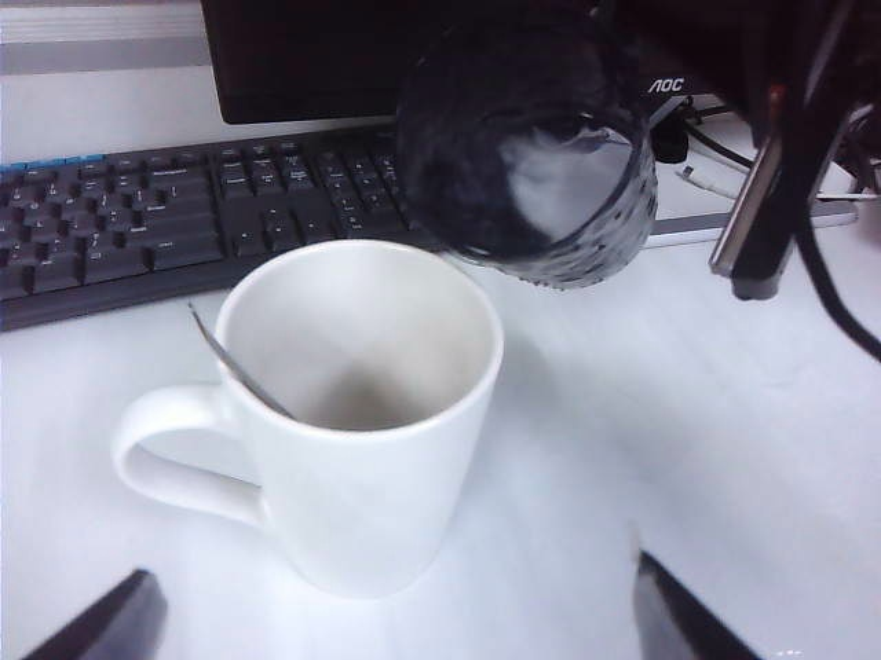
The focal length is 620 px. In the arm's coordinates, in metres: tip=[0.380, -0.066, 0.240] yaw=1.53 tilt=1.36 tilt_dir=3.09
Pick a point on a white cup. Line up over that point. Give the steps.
White cup: at (368, 336)
Spot straight below the gripper: below the image
Gap right in the image ≈ -0.020 m
Gap up in the image ≈ 0.132 m
Image right, in the arm's axes = (cos(yaw), sin(yaw)) = (cos(1.53), sin(1.53)) = (0.041, 0.999)
Image up, in the arm's axes = (-sin(yaw), cos(yaw)) = (-0.999, 0.041)
Move = gap right × image right + gap up × image up = -0.020 × (0.041, 0.999) + 0.132 × (-0.999, 0.041) = (-0.133, -0.015) m
Target = tip + move = (0.380, -0.066) + (-0.133, -0.015) = (0.247, -0.081) m
Length of the move = √((-0.133)² + (-0.015)²) = 0.134 m
Already lined up (within 0.02 m)? 0.134 ≥ 0.02, so no
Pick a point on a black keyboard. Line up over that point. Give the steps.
Black keyboard: at (117, 230)
Spot straight below the gripper: below the image
Gap right in the image ≈ -0.176 m
Gap up in the image ≈ 0.255 m
Image right, in the arm's axes = (cos(yaw), sin(yaw)) = (cos(1.53), sin(1.53)) = (0.041, 0.999)
Image up, in the arm's axes = (-sin(yaw), cos(yaw)) = (-0.999, 0.041)
Move = gap right × image right + gap up × image up = -0.176 × (0.041, 0.999) + 0.255 × (-0.999, 0.041) = (-0.262, -0.165) m
Target = tip + move = (0.380, -0.066) + (-0.262, -0.165) = (0.118, -0.231) m
Length of the move = √((-0.262)² + (-0.165)²) = 0.310 m
Already lined up (within 0.02 m)? 0.310 ≥ 0.02, so no
